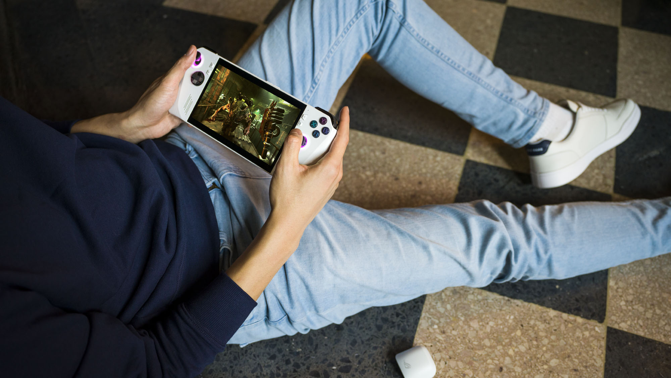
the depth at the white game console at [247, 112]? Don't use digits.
eighty-six centimetres
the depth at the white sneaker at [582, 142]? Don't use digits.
one hundred seven centimetres
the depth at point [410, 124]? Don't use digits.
one hundred twenty-eight centimetres
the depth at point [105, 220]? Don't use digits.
seventy centimetres
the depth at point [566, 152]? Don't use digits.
one hundred six centimetres
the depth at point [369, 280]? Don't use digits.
eighty-two centimetres
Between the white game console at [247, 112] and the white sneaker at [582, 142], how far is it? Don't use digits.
sixty-nine centimetres
